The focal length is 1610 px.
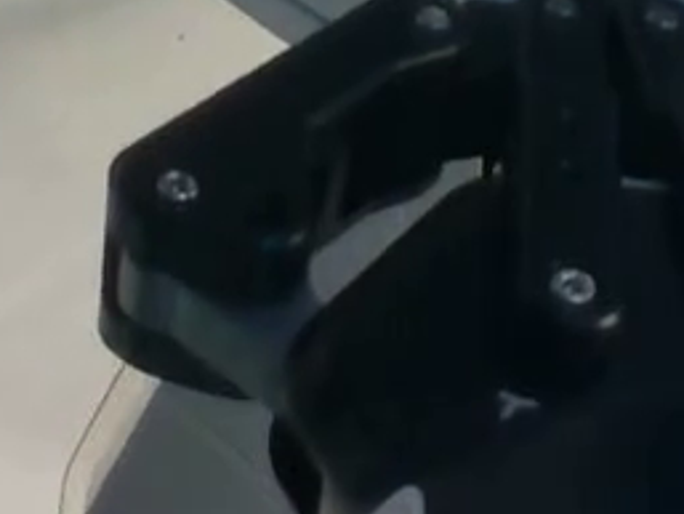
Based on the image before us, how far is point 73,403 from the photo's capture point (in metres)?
0.717

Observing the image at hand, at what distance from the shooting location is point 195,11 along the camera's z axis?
63.4cm

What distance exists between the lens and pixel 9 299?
25.67 inches

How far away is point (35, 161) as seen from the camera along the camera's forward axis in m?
0.619

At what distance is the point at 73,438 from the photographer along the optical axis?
729 millimetres

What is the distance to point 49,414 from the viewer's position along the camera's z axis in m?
0.710
